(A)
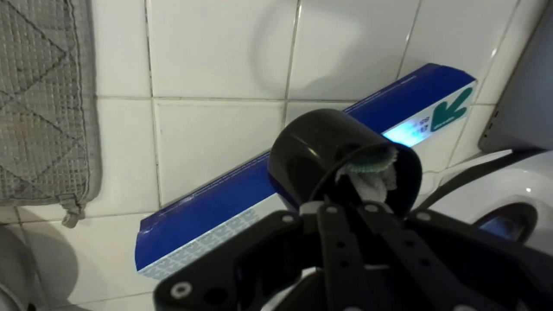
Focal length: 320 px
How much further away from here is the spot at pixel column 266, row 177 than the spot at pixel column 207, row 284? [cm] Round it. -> 19 cm
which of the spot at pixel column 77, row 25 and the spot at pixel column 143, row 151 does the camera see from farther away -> the spot at pixel column 143, row 151
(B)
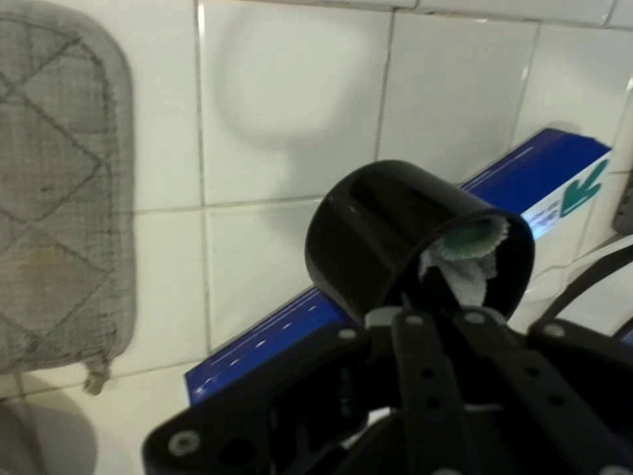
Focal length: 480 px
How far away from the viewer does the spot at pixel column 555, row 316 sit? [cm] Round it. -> 45 cm
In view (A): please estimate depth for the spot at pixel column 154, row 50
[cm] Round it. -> 24 cm
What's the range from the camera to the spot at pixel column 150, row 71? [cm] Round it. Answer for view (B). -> 26 cm
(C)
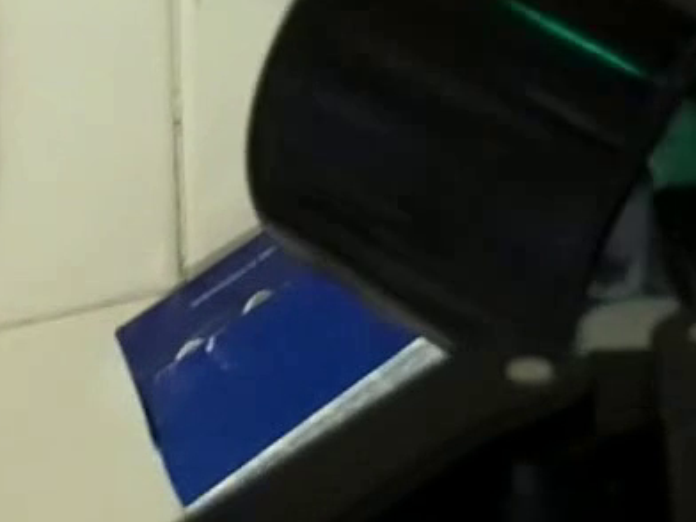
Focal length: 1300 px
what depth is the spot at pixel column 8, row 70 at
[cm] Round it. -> 30 cm
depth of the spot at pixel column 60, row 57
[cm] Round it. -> 30 cm
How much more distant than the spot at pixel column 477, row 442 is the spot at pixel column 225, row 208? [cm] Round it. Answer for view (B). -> 22 cm
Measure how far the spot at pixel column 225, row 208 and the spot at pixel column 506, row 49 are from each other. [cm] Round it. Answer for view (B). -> 22 cm
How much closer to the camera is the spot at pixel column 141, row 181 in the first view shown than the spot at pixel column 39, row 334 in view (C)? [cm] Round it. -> 6 cm
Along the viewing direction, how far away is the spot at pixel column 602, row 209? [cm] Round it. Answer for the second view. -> 44 cm
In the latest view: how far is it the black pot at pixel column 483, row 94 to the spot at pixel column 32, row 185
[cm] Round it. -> 18 cm
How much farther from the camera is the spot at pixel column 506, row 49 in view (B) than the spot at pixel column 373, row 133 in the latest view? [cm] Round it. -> 15 cm
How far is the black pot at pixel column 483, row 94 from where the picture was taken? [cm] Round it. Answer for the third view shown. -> 17 cm
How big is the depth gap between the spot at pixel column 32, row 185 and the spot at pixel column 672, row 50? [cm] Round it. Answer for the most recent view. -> 16 cm
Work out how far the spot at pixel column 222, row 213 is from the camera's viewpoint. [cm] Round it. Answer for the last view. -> 35 cm
